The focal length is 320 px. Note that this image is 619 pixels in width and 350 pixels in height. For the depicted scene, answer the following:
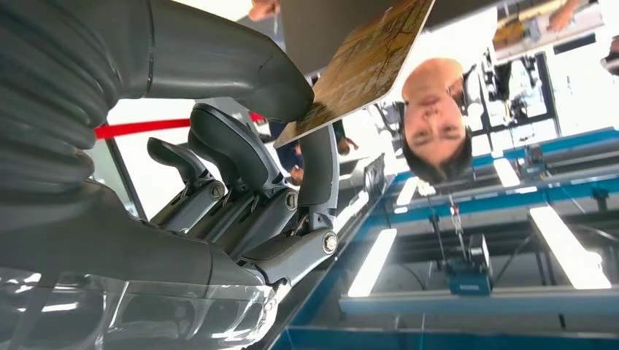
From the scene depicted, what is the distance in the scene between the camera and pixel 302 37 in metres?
0.298

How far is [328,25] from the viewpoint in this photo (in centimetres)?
28.5

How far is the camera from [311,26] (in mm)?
293

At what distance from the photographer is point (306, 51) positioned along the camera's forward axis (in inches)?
11.66

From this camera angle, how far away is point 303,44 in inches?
11.70

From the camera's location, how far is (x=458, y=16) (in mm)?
233

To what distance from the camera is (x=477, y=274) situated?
2017 millimetres

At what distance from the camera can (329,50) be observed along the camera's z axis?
0.284 m
